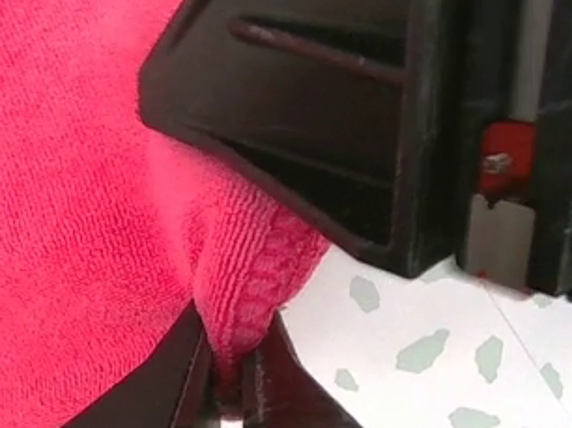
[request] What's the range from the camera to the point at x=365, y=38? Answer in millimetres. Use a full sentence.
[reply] The point at x=365, y=38 has a depth from the camera of 94 mm.
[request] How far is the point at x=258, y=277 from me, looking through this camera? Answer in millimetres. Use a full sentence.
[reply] The point at x=258, y=277 has a depth from the camera of 125 mm.
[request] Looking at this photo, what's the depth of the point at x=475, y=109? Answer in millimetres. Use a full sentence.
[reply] Measured from the camera, the point at x=475, y=109 is 83 mm away.
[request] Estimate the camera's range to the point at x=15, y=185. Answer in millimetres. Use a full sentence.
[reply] In this image, the depth of the point at x=15, y=185 is roughly 158 mm.
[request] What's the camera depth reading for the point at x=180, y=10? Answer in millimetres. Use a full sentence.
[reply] Seen from the camera, the point at x=180, y=10 lies at a depth of 120 mm.
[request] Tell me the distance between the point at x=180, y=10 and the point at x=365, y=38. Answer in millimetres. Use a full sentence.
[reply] The actual distance between the point at x=180, y=10 and the point at x=365, y=38 is close to 40 mm.
